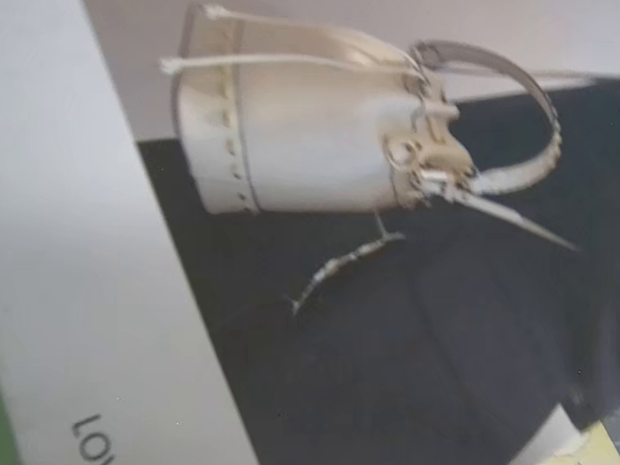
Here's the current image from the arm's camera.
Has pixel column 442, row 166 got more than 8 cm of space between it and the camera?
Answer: Yes.
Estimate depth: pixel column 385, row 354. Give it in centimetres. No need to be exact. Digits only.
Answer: 11
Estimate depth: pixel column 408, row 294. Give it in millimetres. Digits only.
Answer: 116
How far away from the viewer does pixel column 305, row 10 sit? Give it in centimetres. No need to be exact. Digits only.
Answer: 14
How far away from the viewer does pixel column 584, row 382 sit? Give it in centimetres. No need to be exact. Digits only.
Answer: 12
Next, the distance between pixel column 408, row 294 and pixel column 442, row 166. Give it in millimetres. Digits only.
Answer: 33
